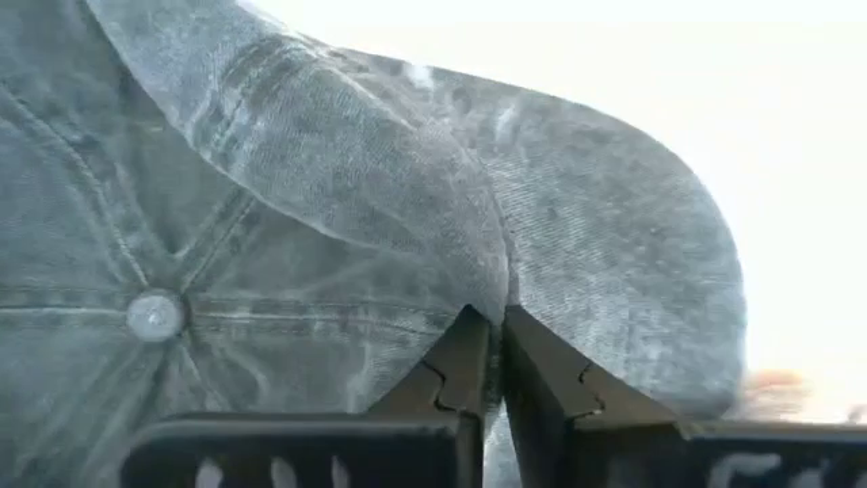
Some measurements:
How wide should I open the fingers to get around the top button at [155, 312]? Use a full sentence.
The top button at [155, 312] is approximately 0.017 m in width.
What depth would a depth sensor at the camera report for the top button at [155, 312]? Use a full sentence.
The distance from the camera to the top button at [155, 312] is 0.127 m.
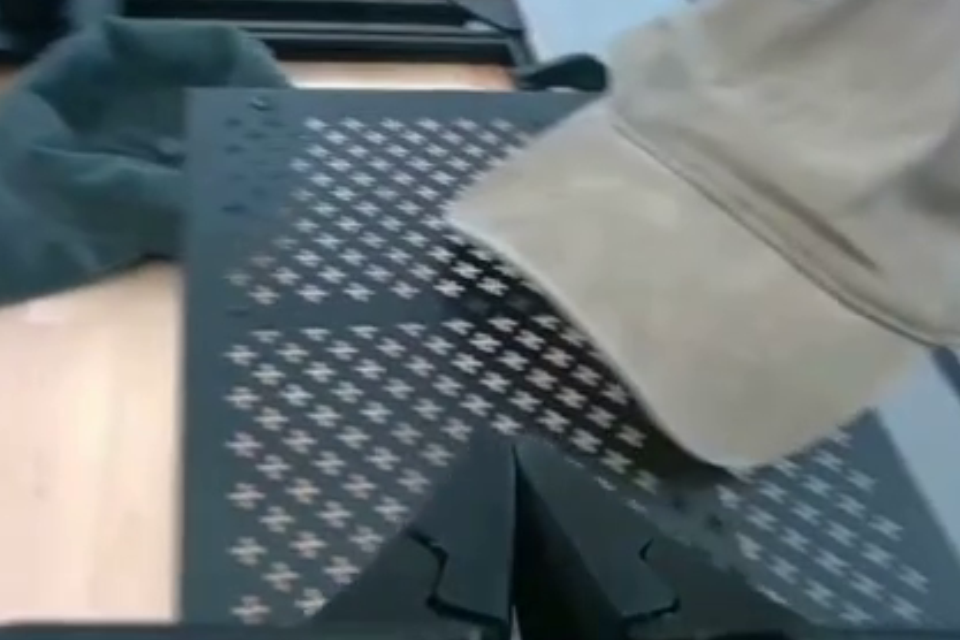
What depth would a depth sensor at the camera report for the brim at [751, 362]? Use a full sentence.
The distance from the camera to the brim at [751, 362] is 0.246 m.
